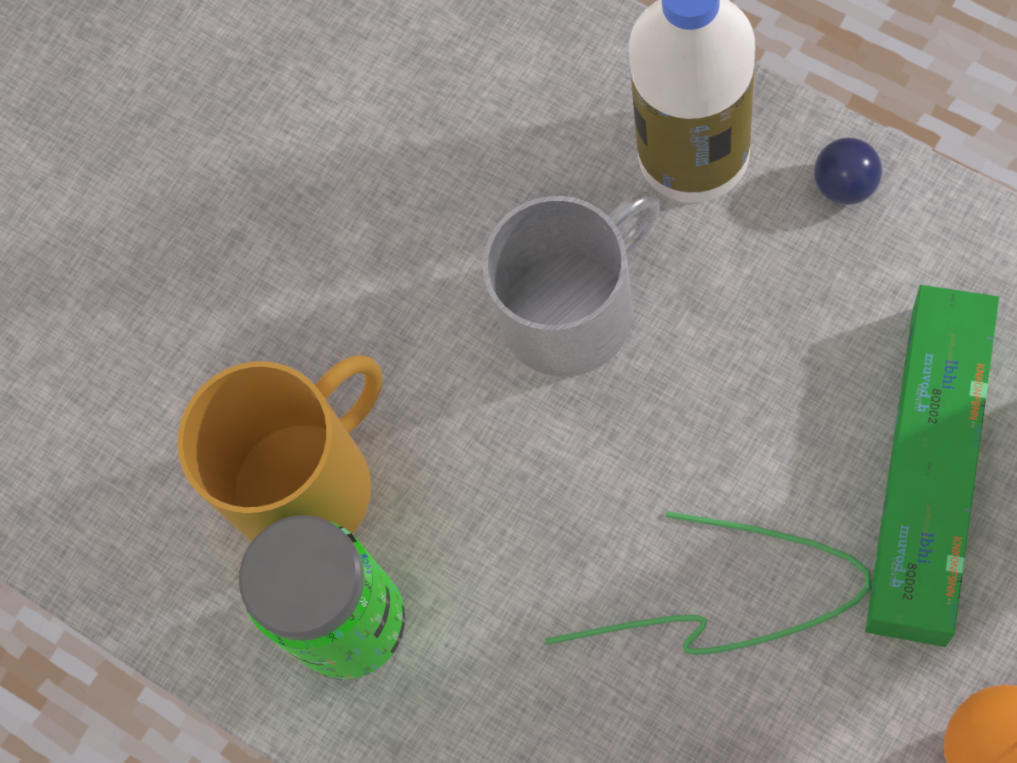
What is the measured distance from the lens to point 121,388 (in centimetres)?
106.7

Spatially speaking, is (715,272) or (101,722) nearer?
(715,272)

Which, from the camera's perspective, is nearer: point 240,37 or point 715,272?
point 715,272

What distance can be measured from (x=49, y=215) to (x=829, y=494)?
514 mm

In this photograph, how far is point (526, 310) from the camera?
1.050m

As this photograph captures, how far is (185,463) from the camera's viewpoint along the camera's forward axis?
36.51 inches

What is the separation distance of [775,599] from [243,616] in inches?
11.97

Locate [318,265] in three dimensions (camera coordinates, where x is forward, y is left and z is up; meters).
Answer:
(1.078, 0.117, 0.071)

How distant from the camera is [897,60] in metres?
1.989

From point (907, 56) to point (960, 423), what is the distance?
3.663 feet

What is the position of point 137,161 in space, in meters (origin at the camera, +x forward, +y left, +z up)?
(1.115, 0.235, 0.140)

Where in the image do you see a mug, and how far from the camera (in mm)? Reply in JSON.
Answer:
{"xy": [278, 445], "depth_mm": 1040}

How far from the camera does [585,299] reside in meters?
1.048

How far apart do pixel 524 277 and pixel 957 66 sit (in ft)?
3.568

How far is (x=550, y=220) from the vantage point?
101.2 centimetres

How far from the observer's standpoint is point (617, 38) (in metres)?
1.105

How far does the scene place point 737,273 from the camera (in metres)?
1.047

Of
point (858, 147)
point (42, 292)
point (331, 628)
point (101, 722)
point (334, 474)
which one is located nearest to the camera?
point (331, 628)
